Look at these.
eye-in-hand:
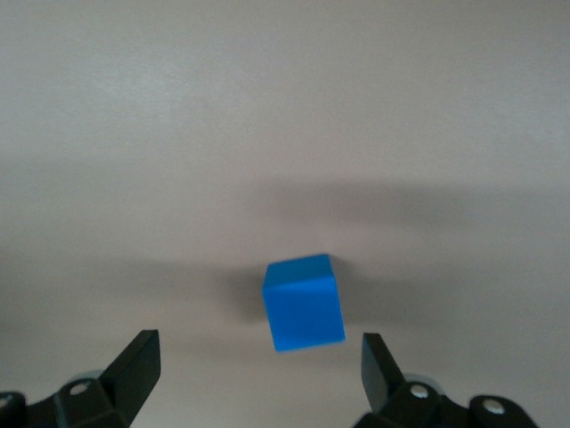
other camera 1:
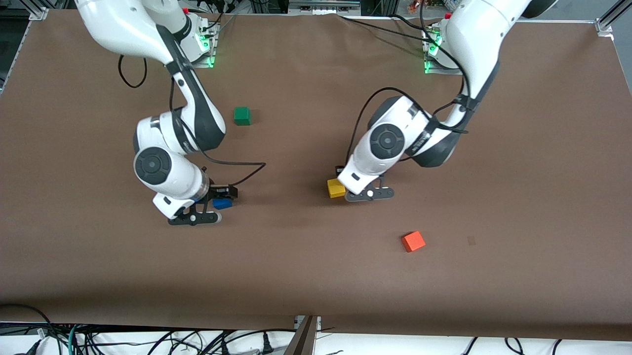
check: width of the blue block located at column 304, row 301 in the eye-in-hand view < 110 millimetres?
yep

